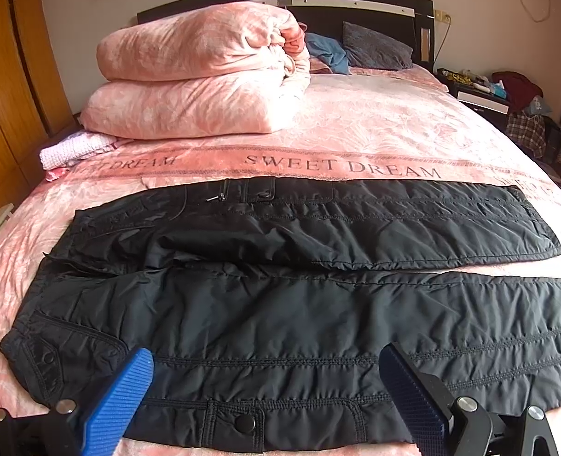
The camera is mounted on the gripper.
### From the camera, how far is point (289, 173), in inches?
21.3 inches

### What is the depth value of point (75, 219), in inches?
18.0 inches

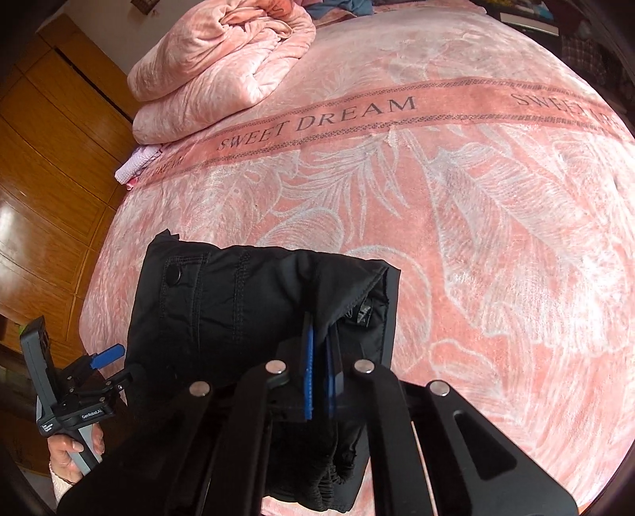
### From the camera, how far is point (230, 239), in inches?
12.9 inches

### What is the depth value of point (164, 210), in inches?
19.0 inches

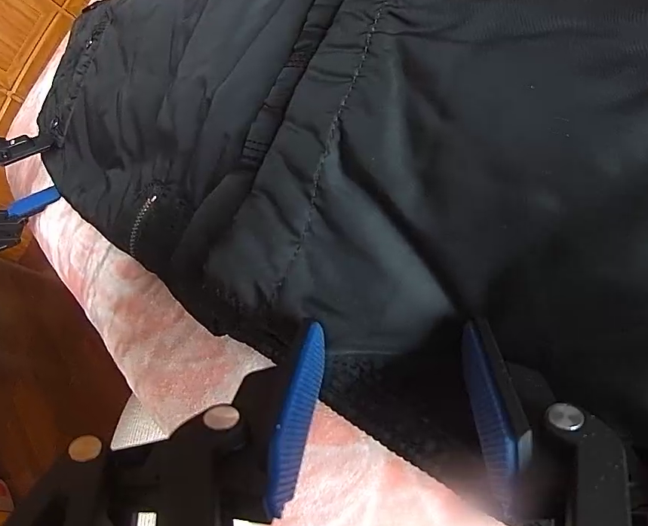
### From the camera, how far is point (583, 100), in inches?
4.0 inches

### What is the depth value of point (353, 215), in inches?
5.5 inches

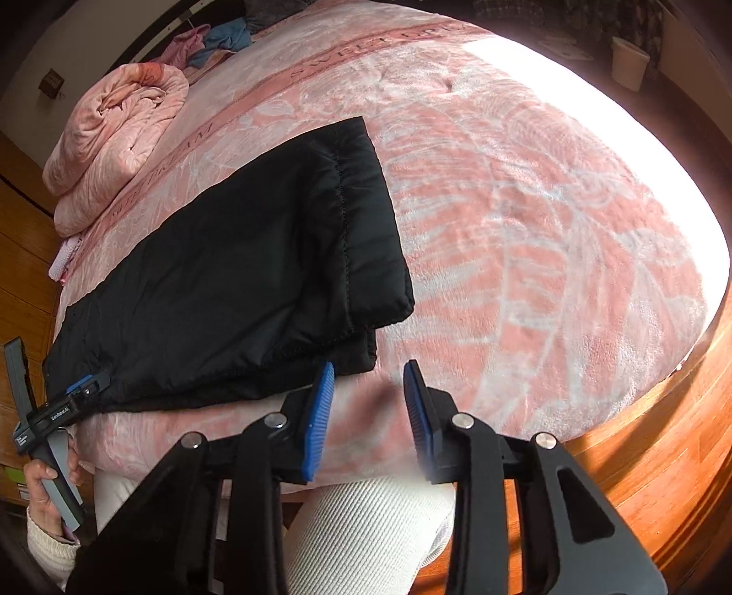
### From the camera, how far is point (255, 103), in inches?
14.1 inches

### What is the depth value of point (204, 269), in inches?
7.2 inches

